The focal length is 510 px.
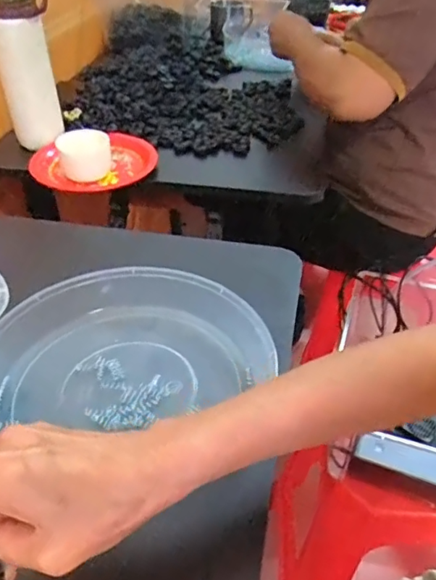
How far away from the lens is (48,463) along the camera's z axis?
0.826 feet

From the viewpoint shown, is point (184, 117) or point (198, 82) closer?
point (184, 117)

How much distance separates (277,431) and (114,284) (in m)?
0.26

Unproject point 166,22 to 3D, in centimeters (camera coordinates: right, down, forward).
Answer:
(-11.3, -58.8, 115.0)

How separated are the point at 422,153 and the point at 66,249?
0.61m

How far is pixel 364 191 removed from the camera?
891 millimetres

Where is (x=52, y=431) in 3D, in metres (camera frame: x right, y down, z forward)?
(-0.086, 0.074, 0.271)

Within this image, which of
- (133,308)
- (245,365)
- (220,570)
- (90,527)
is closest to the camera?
(90,527)

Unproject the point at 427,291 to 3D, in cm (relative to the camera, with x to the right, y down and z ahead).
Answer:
(32.4, 0.3, 78.2)

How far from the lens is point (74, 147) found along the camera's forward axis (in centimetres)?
69.4

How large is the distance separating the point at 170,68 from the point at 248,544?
0.85 metres

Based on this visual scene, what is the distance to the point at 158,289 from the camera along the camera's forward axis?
0.49 metres

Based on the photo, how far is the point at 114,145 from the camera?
2.608ft

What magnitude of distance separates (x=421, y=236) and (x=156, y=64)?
0.56 metres

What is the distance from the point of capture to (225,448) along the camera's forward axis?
27.6cm

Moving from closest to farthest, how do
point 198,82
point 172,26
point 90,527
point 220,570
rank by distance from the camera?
point 90,527 → point 220,570 → point 198,82 → point 172,26

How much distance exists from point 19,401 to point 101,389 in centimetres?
6.3

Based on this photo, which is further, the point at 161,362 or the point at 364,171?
the point at 364,171

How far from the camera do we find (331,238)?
36.88 inches

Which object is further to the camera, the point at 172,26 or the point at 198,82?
the point at 172,26

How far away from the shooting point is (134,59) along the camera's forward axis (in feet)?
3.09

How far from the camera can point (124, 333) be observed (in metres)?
0.48

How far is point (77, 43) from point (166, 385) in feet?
3.11
